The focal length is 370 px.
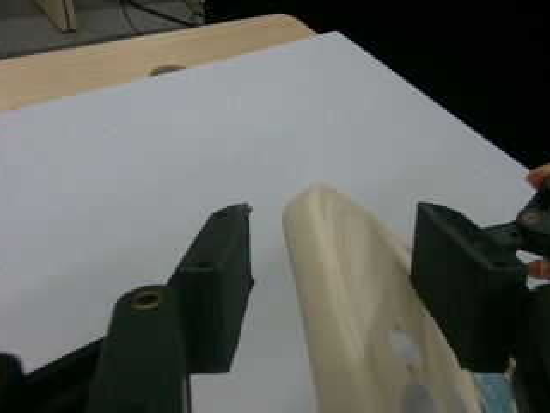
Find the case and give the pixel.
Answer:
[351,284]

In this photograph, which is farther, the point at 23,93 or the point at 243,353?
the point at 23,93

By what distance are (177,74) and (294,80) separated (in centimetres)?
12.6

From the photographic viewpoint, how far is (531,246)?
14.9 centimetres

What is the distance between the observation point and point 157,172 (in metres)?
0.296

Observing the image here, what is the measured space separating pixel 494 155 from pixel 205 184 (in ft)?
1.073

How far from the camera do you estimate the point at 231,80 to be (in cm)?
39.5

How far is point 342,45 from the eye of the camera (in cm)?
49.6

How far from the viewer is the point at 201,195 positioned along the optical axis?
0.292m

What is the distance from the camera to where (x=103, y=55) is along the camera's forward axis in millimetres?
408

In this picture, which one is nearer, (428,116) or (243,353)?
(243,353)

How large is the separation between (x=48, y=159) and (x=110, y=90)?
0.095 meters

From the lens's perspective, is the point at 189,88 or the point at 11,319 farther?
the point at 189,88

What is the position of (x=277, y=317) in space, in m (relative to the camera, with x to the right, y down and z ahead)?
(0.002, 0.072, 0.242)

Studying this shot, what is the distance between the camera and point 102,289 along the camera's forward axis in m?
0.231

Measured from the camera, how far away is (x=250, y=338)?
23.0cm

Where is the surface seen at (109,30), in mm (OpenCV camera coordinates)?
(-683, -729, 1587)

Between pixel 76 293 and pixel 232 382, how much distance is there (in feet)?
0.346
